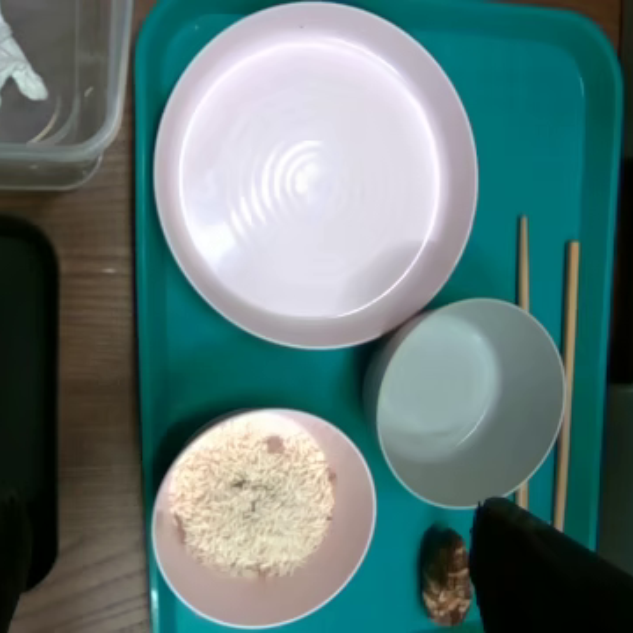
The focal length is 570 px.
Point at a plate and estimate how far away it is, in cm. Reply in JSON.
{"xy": [315, 160], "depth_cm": 32.5}
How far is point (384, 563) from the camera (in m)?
0.368
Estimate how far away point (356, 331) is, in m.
0.330
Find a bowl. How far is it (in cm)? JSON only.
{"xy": [465, 378], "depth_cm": 36.5}
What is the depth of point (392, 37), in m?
0.313
